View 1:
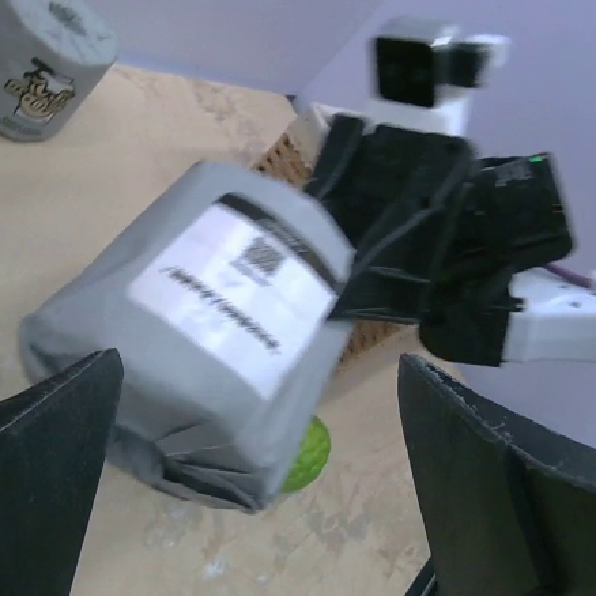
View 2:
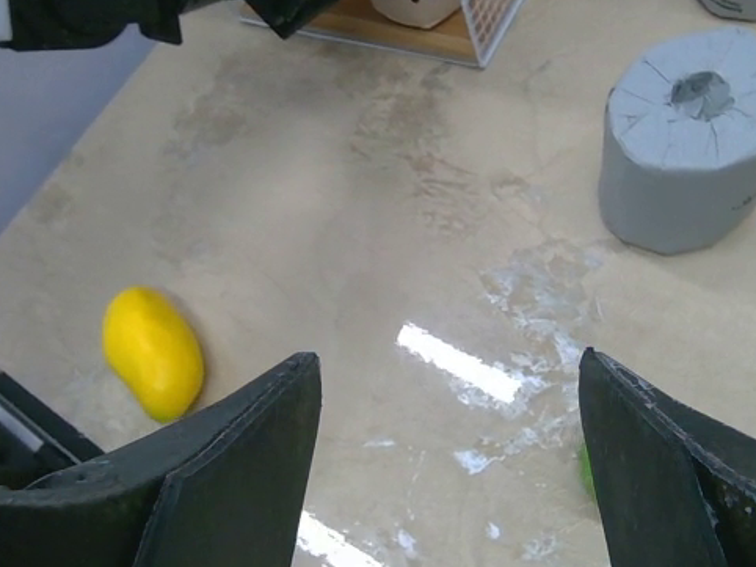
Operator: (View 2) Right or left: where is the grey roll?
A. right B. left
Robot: A
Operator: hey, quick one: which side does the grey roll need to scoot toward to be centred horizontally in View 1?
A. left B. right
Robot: B
